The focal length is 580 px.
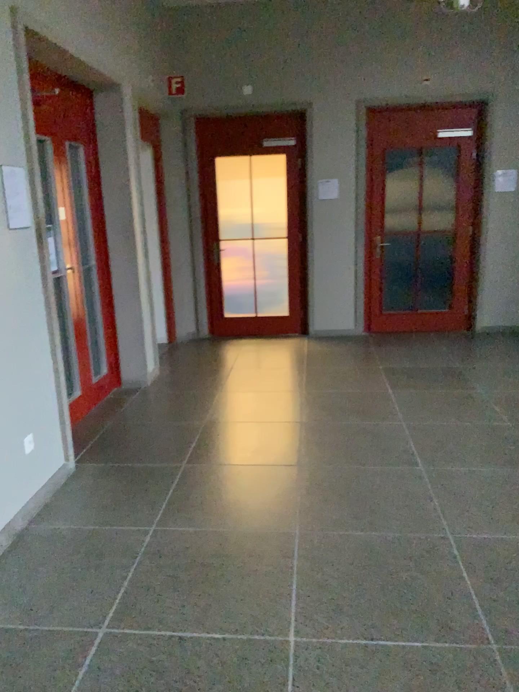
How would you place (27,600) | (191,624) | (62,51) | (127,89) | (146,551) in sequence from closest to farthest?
(191,624), (27,600), (146,551), (62,51), (127,89)

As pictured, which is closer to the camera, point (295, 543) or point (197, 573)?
point (197, 573)

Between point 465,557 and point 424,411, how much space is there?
1.73 metres

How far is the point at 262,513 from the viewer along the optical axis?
2.83 meters

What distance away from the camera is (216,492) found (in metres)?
3.06

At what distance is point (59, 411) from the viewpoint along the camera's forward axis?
3.25 meters

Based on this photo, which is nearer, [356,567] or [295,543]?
[356,567]

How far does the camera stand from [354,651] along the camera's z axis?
196 cm

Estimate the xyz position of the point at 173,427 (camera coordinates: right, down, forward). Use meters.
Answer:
(-0.59, 0.61, 3.97)

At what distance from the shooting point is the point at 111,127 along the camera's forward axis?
4441 millimetres

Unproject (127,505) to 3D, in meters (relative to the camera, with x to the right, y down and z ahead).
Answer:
(-0.67, 0.85, 2.94)

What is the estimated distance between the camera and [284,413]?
4.15m

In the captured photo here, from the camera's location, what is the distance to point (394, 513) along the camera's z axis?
2795 millimetres

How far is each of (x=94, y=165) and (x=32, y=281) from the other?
5.76ft

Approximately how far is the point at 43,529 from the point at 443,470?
83.2 inches

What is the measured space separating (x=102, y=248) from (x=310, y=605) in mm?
3279

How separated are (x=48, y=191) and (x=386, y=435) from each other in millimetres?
2581

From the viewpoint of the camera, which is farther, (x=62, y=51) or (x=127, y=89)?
(x=127, y=89)

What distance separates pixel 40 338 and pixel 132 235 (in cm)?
192

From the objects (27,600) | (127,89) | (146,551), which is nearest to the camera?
(27,600)

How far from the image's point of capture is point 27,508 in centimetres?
284

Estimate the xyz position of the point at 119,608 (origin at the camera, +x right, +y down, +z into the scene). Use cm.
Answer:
(-53, 102, 219)

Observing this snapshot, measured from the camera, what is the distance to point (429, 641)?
6.55 feet
